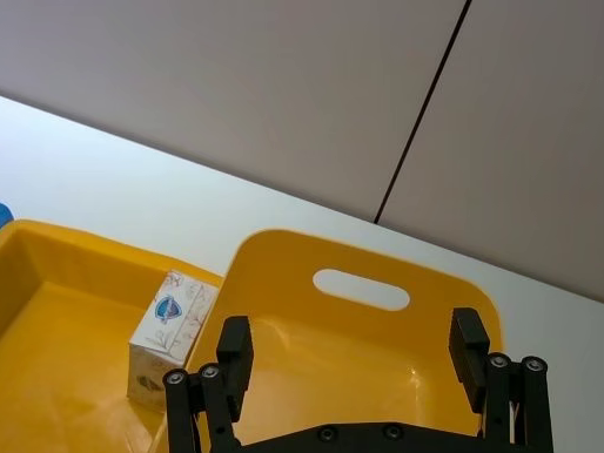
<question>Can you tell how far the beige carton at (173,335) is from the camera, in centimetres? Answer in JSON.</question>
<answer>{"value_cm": 27.9}</answer>
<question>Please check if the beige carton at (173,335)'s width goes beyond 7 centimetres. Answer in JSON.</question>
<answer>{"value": false}</answer>
